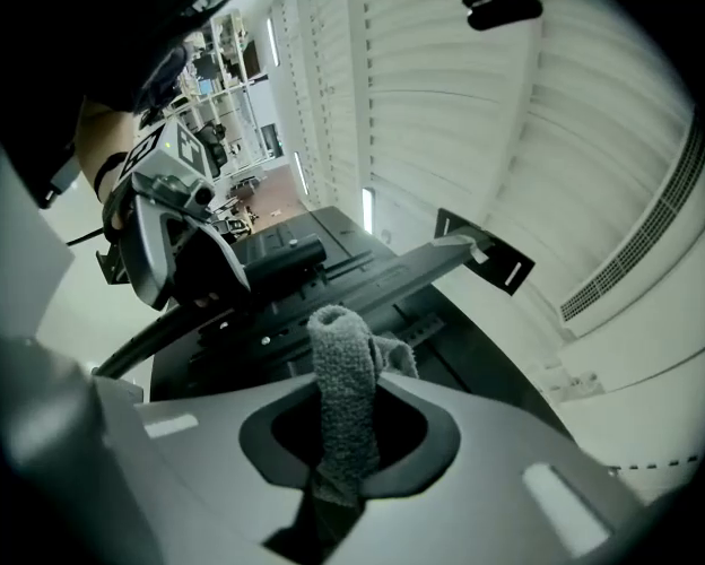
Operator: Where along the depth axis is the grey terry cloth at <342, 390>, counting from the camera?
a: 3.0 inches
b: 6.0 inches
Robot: a
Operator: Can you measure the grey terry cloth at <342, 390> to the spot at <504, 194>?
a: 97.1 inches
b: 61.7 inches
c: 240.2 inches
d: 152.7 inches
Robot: b
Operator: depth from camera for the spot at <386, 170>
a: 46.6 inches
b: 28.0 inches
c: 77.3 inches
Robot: c
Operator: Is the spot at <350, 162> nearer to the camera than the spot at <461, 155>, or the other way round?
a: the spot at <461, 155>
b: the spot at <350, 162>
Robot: a
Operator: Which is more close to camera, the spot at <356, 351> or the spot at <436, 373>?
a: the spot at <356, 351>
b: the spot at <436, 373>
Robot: a
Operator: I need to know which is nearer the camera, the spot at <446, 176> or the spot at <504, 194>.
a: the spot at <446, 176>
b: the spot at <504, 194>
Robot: b
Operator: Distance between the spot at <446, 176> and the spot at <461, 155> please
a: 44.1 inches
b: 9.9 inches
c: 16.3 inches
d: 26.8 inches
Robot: b
